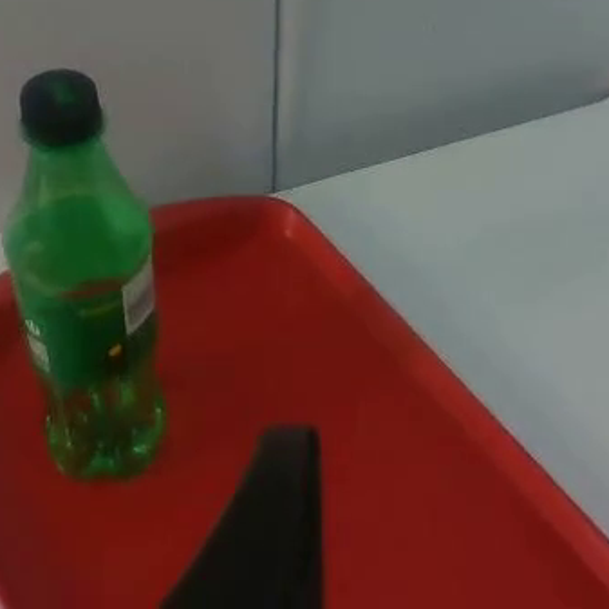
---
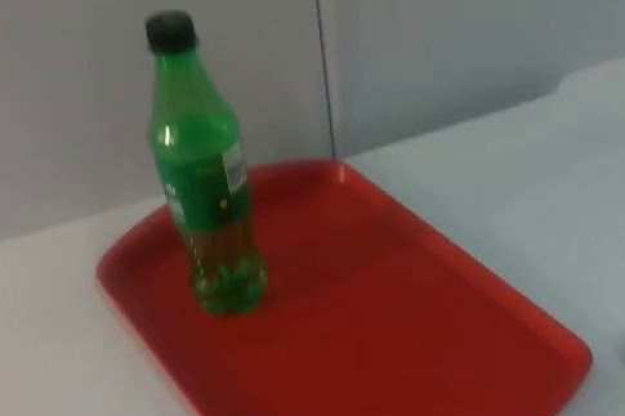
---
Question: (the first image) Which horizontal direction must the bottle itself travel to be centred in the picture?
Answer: right

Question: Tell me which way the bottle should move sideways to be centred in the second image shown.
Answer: right

